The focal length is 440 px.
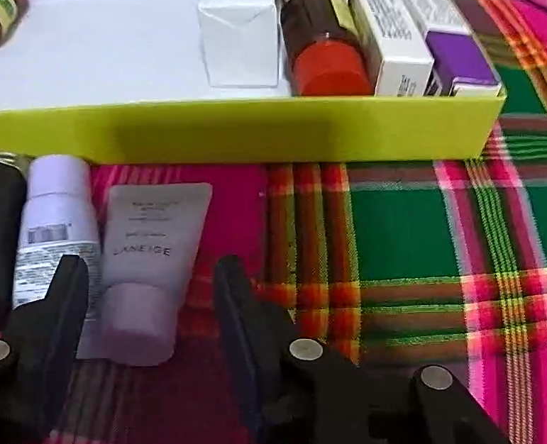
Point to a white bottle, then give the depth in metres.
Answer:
(56, 227), 0.125 metres

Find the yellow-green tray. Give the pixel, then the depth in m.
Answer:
(180, 131), 0.146 m

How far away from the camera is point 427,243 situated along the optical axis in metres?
0.147

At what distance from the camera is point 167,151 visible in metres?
0.155

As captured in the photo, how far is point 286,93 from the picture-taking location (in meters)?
0.181

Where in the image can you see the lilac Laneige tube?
[148, 269]

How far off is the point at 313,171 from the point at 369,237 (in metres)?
0.034

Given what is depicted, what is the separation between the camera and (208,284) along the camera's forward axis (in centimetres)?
13.9

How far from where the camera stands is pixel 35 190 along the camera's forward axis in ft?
0.422

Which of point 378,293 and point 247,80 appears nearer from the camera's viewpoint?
point 378,293

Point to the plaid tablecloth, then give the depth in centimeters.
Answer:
[478,269], 14.2 centimeters

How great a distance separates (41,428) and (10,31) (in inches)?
9.73

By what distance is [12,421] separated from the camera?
2.37 inches

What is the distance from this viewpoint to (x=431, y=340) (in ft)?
0.425

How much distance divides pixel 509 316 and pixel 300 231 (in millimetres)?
81

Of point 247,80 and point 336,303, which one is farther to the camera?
point 247,80

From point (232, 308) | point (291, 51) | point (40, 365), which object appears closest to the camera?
point (40, 365)

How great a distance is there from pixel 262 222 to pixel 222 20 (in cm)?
7.7

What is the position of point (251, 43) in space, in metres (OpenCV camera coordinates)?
(-0.007, -0.069, 0.161)

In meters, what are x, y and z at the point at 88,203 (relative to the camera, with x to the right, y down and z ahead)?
(-0.061, -0.005, 0.136)

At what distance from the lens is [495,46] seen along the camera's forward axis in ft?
0.685
